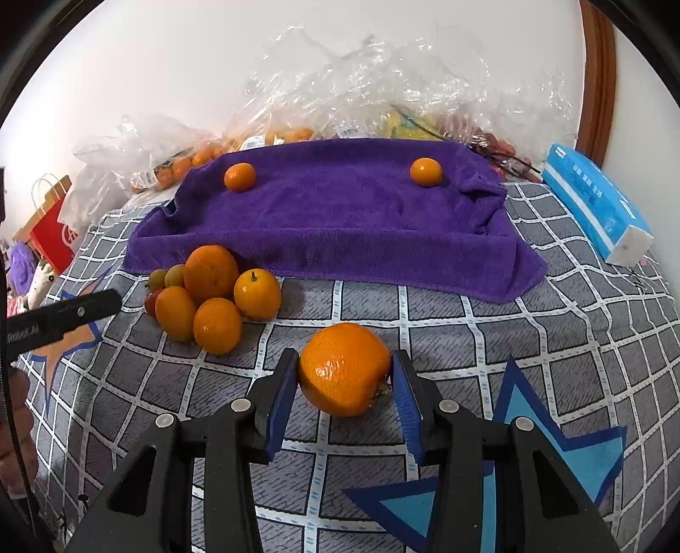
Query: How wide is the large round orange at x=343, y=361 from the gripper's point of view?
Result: 0.034 metres.
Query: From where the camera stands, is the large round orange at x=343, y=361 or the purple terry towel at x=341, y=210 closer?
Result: The large round orange.
